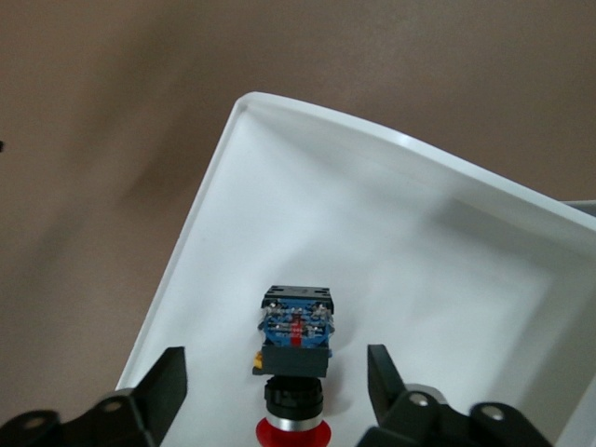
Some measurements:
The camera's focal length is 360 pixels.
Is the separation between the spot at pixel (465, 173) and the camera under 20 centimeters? Yes.
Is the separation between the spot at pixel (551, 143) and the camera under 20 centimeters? No.
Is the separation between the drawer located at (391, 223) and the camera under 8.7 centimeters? No.
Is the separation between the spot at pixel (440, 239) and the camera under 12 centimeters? No.
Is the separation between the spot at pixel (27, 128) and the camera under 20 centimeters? No.
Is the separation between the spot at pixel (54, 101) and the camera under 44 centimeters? Yes.
